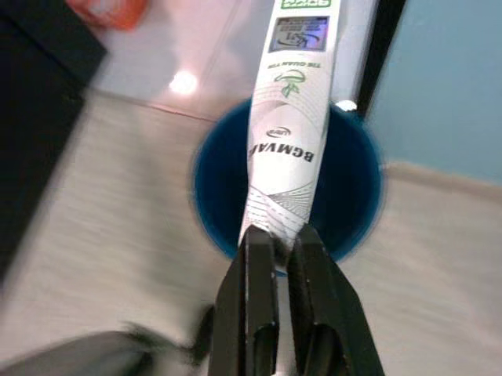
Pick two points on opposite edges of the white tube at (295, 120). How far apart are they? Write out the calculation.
True span ≈ 3.3 cm
Edges: (249, 116), (326, 124)
Span in pixels = √((326 - 249)² + (124 - 116)²) = 77 px
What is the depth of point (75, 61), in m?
0.91
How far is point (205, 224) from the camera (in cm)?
48.6
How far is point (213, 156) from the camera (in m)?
0.54
